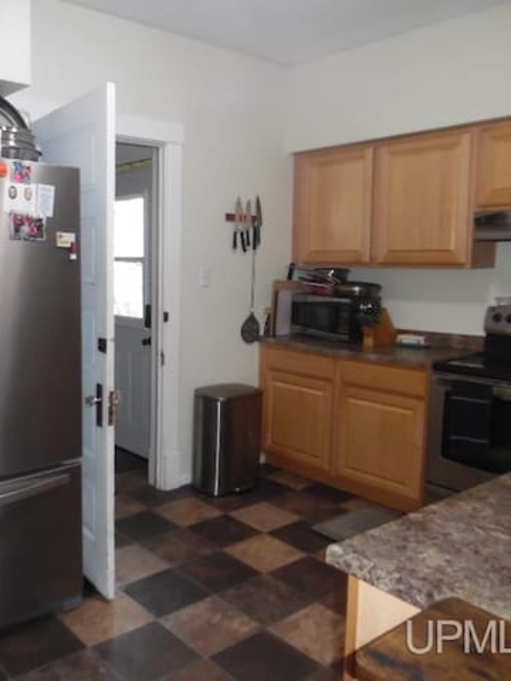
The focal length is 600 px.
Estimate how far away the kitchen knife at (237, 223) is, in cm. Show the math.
Edges: (239, 198), (235, 250)
True size across the view ≈ 33.4 cm
Size in pixels = √((239 − 235)² + (250 − 198)²) = 52 px
Distance from the camera = focal length × true size ÷ size in pixels = 600 × 33.4 ÷ 52 = 385.4 cm
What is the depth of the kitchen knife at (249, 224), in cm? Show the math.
Edges: (250, 199), (250, 249)
True size across the view ≈ 32.3 cm
Size in pixels = 249 − 199 = 50 px
Distance from the camera = focal length × true size ÷ size in pixels = 600 × 32.3 ÷ 50 = 387.6 cm
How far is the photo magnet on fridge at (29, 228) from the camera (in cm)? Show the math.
Edges: (10, 227), (45, 227)
True size across the view ≈ 12.3 cm
Size in pixels = 45 − 10 = 35 px
Distance from the camera = focal length × true size ÷ size in pixels = 600 × 12.3 ÷ 35 = 210.9 cm
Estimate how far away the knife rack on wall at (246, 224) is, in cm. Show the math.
Edges: (244, 200), (244, 252)
True size across the view ≈ 33.9 cm
Size in pixels = 252 − 200 = 52 px
Distance from the camera = focal length × true size ÷ size in pixels = 600 × 33.9 ÷ 52 = 391.2 cm
